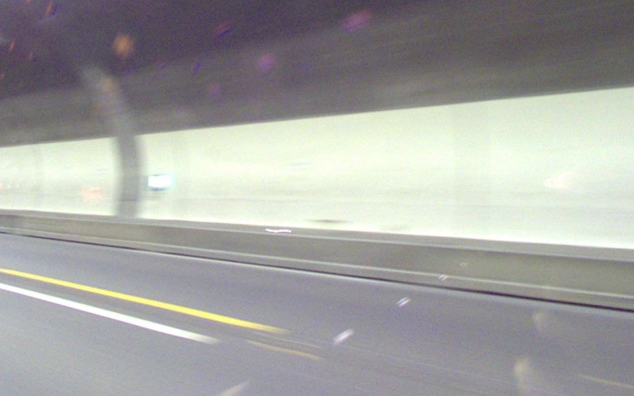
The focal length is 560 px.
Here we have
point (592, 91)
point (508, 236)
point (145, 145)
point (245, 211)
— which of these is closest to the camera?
point (592, 91)

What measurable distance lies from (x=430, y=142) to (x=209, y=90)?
6680mm

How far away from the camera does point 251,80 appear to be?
601 inches

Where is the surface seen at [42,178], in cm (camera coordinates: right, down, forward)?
(-1222, -84, 2416)

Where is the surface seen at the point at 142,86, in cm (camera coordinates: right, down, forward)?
(-560, -347, 1759)

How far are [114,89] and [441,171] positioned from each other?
37.2 ft

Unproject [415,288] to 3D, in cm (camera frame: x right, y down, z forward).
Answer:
(129, 116, 767)

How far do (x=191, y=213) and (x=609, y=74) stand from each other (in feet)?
40.4

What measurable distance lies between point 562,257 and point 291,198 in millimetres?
7027

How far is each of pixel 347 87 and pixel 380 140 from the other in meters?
1.50

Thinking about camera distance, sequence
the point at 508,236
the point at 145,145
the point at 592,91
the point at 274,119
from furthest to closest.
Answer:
the point at 145,145 > the point at 274,119 > the point at 508,236 > the point at 592,91

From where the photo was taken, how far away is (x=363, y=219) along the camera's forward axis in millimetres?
14477

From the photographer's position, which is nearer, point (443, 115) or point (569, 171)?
point (569, 171)

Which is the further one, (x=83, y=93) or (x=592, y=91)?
(x=83, y=93)

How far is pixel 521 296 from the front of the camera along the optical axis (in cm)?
696

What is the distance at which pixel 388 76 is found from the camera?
1312cm

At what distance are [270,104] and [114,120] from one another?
738cm

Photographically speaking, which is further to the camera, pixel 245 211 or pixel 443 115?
pixel 245 211

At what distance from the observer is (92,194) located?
2181cm

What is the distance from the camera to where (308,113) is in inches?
588

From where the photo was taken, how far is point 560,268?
11.3 meters

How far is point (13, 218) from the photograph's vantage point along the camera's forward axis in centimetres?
2546

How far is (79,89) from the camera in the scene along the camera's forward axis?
19400 mm
